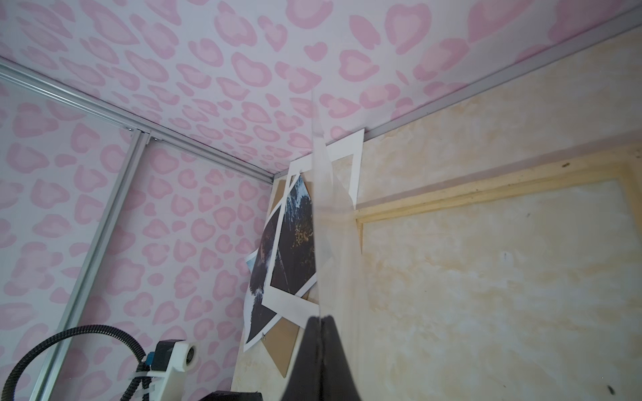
Looking through the camera, point 416,125 is about 38.6 centimetres away.
Between point 422,321 and point 385,104, the lens is nearest to point 422,321.
The real-world distance between point 149,232 and point 422,321 is approximately 70.6 centimetres.
Point 172,125 is at a depth of 64.0 centimetres.
The range from the camera to point 149,232 is 63.6 centimetres.
The camera's distance to point 519,83 comes out to 28.3 centimetres.
In this image, the depth of point 135,165 is roughly 59.8 centimetres.
The real-world distance between point 135,165 and point 519,83 is approximately 80.9 centimetres.
